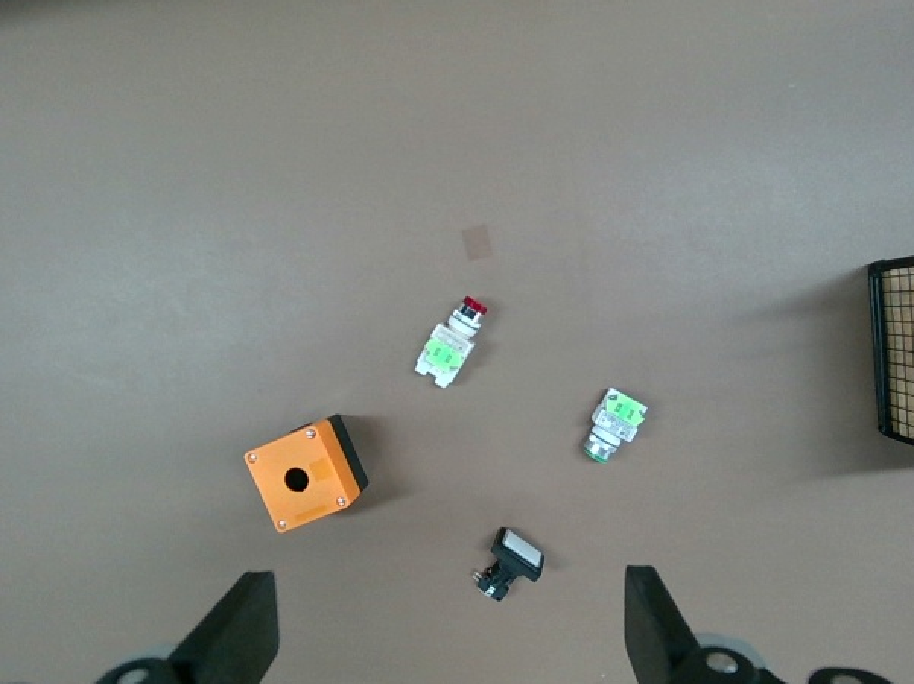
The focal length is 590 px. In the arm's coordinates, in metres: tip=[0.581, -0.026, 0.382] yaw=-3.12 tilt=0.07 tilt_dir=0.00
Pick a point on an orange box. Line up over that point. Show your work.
Orange box: at (309, 475)
Going straight down, the gripper lands at: (511, 389)
Error right in the image ≈ -0.170 m
Error up in the image ≈ -0.063 m
Image right, in the arm's axes = (cos(yaw), sin(yaw)) = (cos(-3.12), sin(-3.12)) = (-1.000, -0.022)
Image up, in the arm's axes = (-sin(yaw), cos(yaw)) = (0.022, -1.000)
Move = error right · image right + error up · image up = -0.170 · (-1.000, -0.022) + (-0.063) · (0.022, -1.000) = (0.169, 0.067) m
New position = tip + move = (0.581, -0.026) + (0.169, 0.067) = (0.750, 0.041) m
Distance to move = √(0.169² + 0.067²) = 0.182 m
Already lined up (within 0.02 m)? 0.182 ≥ 0.02, so no
